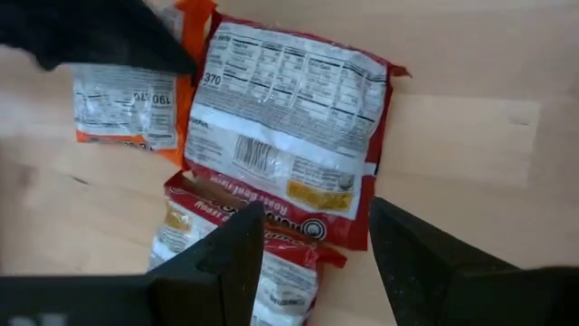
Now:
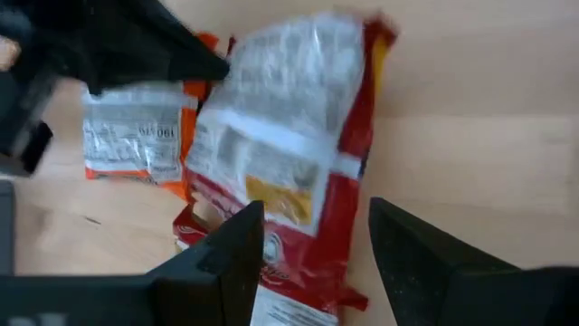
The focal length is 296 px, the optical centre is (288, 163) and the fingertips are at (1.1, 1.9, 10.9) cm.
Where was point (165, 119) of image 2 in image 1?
[160, 86]
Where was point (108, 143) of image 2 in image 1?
[100, 107]
